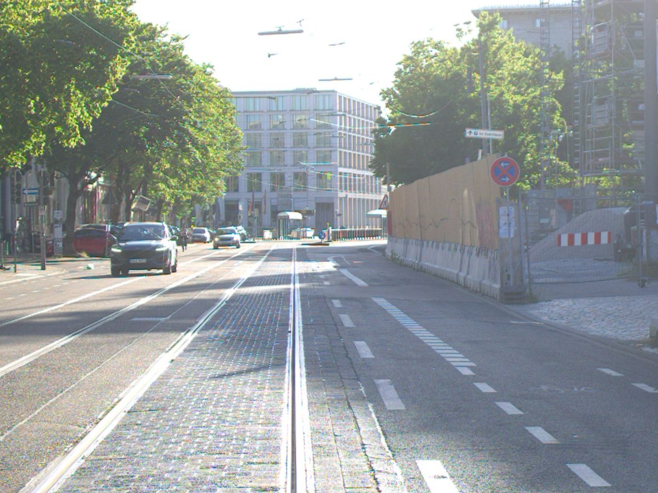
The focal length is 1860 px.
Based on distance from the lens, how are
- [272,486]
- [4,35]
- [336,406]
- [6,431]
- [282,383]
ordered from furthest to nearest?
[4,35], [282,383], [336,406], [6,431], [272,486]

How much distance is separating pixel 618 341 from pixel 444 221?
3696 cm

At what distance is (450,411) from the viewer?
566 inches

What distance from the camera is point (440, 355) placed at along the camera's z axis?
20.2m

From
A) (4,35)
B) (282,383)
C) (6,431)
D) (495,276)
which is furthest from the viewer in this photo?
(4,35)

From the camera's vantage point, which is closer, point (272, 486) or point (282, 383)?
point (272, 486)

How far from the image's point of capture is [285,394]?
15.8 m

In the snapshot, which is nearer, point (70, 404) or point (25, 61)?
point (70, 404)

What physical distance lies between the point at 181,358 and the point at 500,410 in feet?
21.3

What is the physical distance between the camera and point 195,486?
34.9ft

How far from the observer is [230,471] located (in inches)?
435

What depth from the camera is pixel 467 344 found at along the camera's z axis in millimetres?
22196

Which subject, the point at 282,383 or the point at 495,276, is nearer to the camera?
the point at 282,383

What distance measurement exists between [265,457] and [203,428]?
5.91 feet

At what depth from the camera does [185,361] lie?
20737 millimetres

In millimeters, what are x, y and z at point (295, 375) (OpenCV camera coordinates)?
(-318, 1223, 17666)

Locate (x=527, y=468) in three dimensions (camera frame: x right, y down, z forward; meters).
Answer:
(1.18, 1.32, 11.07)

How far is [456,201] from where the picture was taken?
55.2 meters

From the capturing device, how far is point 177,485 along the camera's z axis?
34.8 ft

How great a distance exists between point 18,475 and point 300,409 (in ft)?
13.6

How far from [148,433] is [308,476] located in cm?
251

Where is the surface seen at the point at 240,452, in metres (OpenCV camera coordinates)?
(-0.57, 1.32, 12.02)

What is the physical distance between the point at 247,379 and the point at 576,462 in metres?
6.52
